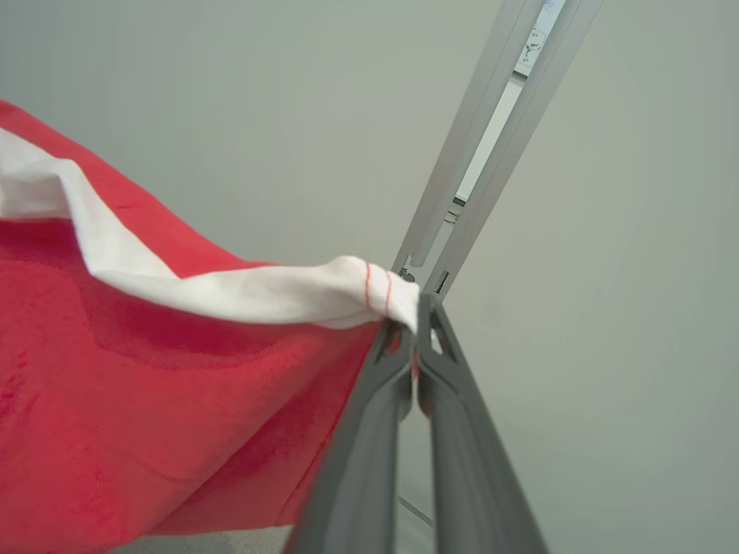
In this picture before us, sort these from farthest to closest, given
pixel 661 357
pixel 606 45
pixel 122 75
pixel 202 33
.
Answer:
pixel 122 75, pixel 202 33, pixel 661 357, pixel 606 45

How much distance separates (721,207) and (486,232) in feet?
0.79

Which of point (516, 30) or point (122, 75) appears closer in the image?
point (516, 30)

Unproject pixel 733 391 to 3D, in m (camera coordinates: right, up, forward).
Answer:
(0.439, -0.138, 0.411)

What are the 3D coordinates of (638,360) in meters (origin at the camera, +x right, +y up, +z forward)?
(0.334, -0.104, 0.442)

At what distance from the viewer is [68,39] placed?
54.8 cm

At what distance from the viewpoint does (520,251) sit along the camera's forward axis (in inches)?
17.68

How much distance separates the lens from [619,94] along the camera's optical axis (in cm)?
35.8

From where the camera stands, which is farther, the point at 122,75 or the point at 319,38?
the point at 122,75

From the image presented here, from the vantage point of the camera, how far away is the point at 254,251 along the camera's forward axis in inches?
22.93

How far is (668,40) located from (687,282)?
251 millimetres

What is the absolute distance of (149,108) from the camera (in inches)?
21.57

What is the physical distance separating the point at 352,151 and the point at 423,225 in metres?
0.13

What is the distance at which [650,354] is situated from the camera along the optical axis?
434 mm

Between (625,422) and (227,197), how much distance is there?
632mm

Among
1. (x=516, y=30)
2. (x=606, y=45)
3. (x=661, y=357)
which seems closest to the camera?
(x=606, y=45)

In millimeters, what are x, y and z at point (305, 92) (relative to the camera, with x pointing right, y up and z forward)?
(-76, 223, 465)

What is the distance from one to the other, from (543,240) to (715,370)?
25.9 centimetres

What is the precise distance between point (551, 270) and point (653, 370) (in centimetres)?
18.1

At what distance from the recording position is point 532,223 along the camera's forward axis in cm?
43.2

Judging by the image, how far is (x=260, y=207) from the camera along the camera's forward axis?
54.8cm

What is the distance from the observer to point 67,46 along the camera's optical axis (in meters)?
0.55

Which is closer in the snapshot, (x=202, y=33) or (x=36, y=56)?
(x=202, y=33)
